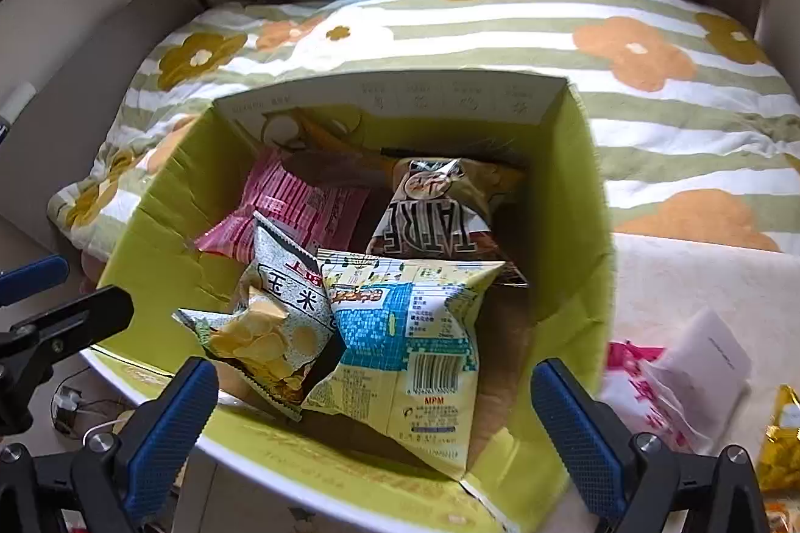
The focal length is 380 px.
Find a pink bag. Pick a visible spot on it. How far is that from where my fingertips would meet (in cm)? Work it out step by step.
Where the fingertips would meet: at (375, 361), depth ≈ 12.9 cm
Pink bag: at (314, 217), depth ≈ 28.9 cm
Ahead = object depth − fingertip depth = 28.9 − 12.9 = 16.0 cm
Right of the fingertips ≈ -4.6 cm
Down from the fingertips ≈ -6.8 cm
Total distance = √(ahead² + right² + down²) = √(16.0² + (-4.6)² + (-6.8)²) = 18.0 cm
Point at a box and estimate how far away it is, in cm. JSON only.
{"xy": [517, 119], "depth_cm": 23.0}
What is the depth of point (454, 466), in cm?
20.1
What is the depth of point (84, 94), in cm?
84.5
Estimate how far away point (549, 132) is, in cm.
21.9
